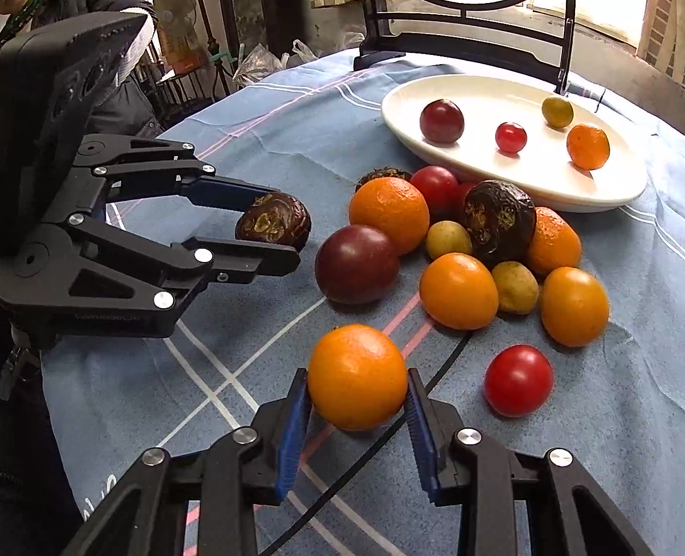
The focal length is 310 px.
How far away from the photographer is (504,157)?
227 mm

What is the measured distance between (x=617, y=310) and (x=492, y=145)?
0.592ft

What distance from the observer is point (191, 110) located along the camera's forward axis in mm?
2503

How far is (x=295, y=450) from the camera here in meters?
0.081

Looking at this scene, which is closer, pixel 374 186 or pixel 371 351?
pixel 371 351

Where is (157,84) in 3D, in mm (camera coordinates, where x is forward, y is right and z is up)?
(2339, -1917, 2015)

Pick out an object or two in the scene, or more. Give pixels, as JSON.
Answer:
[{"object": "black cable", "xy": [338, 487]}]

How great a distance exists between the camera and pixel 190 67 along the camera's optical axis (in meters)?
2.057

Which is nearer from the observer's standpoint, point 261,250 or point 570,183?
point 261,250

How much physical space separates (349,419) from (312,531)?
0.055 metres

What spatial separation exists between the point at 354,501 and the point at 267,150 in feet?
0.979

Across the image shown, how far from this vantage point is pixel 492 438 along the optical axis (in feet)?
0.225

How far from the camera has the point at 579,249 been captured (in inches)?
5.30

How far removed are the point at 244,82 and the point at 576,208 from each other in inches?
49.35

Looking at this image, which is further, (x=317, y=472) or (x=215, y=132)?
(x=215, y=132)

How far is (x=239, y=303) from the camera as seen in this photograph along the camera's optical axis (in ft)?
0.571

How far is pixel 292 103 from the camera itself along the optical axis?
1.141 feet

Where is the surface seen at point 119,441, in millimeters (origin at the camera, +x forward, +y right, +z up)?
(124, -126, -87)
